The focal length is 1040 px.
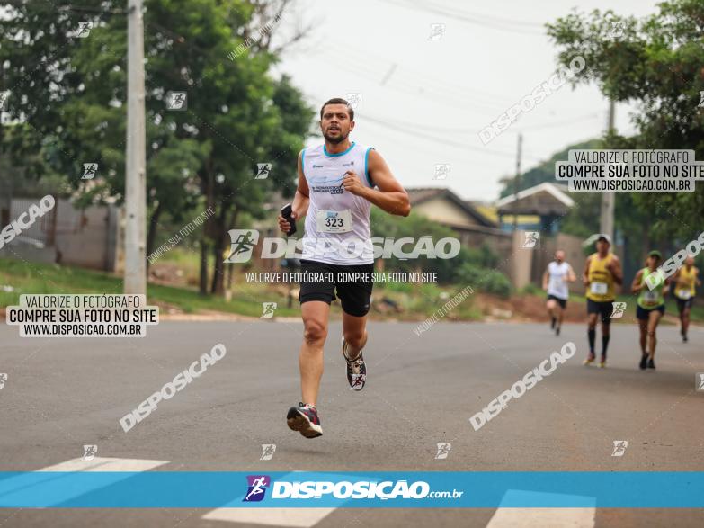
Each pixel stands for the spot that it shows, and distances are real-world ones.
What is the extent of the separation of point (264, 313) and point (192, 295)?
10571 mm

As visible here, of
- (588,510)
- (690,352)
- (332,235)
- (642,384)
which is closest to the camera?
(588,510)

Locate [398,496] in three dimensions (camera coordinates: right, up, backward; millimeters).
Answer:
(251, -1252, -5570)

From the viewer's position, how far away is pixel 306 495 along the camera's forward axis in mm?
5492

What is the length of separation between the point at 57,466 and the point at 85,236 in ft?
95.9

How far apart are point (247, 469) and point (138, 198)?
17384mm

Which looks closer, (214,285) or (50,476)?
(50,476)

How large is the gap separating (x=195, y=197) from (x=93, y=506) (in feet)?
84.1

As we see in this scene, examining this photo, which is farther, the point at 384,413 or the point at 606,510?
the point at 384,413

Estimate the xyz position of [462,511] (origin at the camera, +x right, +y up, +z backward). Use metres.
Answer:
(0.56, -1.26, -5.28)

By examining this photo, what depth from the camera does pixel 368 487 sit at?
5707mm

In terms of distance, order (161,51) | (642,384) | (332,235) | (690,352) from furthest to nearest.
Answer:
1. (161,51)
2. (690,352)
3. (642,384)
4. (332,235)

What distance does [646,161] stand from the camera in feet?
46.3

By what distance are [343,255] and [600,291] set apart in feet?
29.9

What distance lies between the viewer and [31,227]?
102 ft

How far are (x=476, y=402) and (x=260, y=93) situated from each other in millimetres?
20542

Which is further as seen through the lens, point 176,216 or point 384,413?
point 176,216

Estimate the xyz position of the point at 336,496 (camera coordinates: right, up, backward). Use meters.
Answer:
(-0.08, -1.23, -5.48)

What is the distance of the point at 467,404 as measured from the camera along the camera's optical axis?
32.8 feet

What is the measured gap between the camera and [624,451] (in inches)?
292

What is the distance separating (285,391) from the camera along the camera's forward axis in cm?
1025

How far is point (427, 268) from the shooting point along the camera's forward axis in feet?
139

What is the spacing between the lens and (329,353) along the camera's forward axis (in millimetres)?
15633
